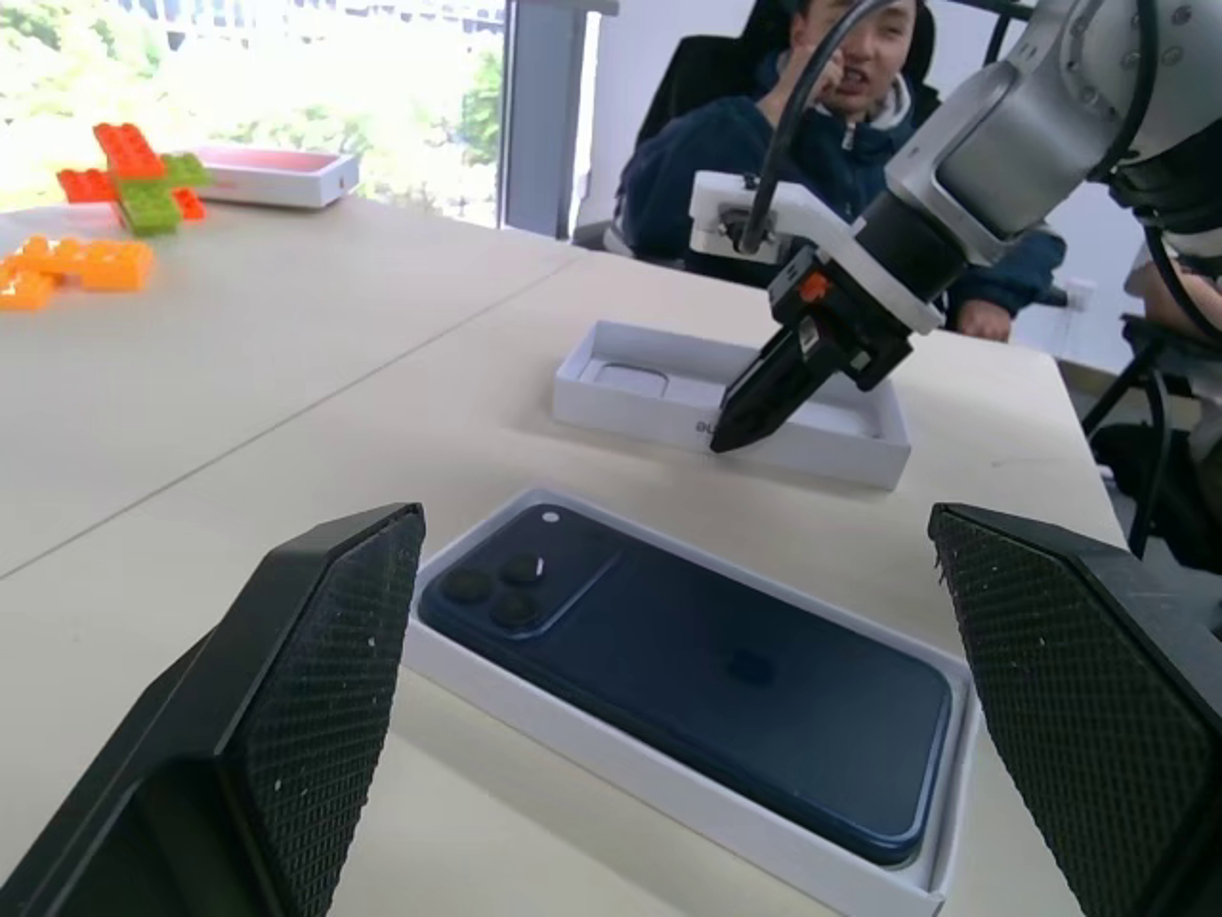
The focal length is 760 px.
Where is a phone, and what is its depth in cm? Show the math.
Position in the image: (795, 711)
Edge pixels: (472, 549), (935, 780)
Size in pixels = √((935 − 472)² + (780 − 549)²) = 517 px
Physical size ≈ 15.5 cm
Depth = focal length × physical size ÷ size in pixels = 760 × 15.5 ÷ 517 = 22.8 cm
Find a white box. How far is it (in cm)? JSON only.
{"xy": [854, 887], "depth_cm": 18.1}
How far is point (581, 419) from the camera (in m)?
0.378
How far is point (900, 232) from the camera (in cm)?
29.6
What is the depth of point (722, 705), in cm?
21.5
